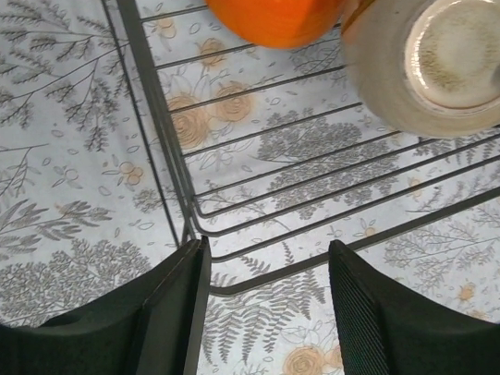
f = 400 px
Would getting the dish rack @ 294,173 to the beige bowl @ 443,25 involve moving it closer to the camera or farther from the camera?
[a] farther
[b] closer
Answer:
b
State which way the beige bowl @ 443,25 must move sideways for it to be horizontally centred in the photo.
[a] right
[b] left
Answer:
b
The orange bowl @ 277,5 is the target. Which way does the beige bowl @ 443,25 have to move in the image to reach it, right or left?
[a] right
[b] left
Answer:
b
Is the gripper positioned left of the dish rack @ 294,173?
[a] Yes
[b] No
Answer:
a
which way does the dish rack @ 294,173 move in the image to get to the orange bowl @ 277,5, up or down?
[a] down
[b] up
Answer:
b
